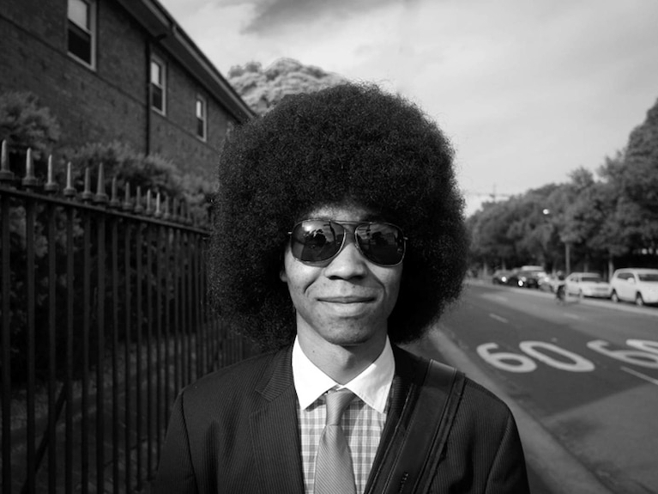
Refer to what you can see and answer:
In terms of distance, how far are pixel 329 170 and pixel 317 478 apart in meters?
0.93

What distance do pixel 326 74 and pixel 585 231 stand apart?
20.3 metres

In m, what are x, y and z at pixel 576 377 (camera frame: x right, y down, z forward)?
(3.81, 2.00, 8.56)

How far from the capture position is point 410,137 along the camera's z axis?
6.35ft

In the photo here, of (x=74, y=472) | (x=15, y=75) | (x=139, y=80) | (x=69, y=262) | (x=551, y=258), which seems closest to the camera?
(x=69, y=262)

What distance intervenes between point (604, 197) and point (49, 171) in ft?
122

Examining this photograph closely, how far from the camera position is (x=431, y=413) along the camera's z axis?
1.46 m

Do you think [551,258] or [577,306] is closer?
[577,306]

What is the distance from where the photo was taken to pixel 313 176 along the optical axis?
182 centimetres

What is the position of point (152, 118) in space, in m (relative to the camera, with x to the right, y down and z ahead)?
(-3.90, -2.82, 12.50)

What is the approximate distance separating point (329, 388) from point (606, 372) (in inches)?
341

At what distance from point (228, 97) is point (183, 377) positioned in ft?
48.4

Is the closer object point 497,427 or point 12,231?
point 497,427

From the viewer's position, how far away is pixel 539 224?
60.4 meters

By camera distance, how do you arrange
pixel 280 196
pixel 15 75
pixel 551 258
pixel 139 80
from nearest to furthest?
1. pixel 280 196
2. pixel 15 75
3. pixel 139 80
4. pixel 551 258

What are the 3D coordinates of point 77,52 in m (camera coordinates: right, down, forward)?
(-4.35, -3.35, 9.83)

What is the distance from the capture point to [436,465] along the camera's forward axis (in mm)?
1389

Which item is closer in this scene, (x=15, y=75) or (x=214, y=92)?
(x=15, y=75)

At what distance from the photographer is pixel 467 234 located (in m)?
2.26

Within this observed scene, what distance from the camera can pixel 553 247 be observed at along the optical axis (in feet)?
162

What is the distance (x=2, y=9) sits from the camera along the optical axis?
7.66 m

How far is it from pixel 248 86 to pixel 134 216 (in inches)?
1199

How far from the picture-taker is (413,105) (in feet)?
6.78
